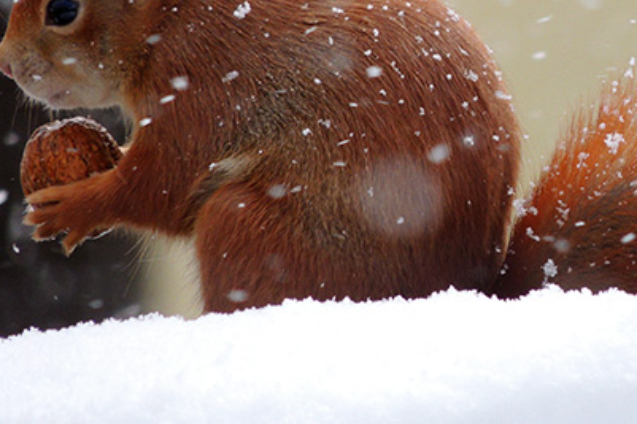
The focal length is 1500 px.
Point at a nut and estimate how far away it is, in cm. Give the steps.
Location: (67, 153)
Endpoints: (21, 170), (113, 138)
Size in the image = sqrt((113 - 21)^2 + (170 - 138)^2) = 97 px
True size: about 3.2 cm
Distance = focal length * true size / size in the image = 1500 * 3.2 / 97 = 49.5 cm
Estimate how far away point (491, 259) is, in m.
0.483
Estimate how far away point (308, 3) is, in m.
0.488
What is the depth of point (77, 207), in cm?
47.9
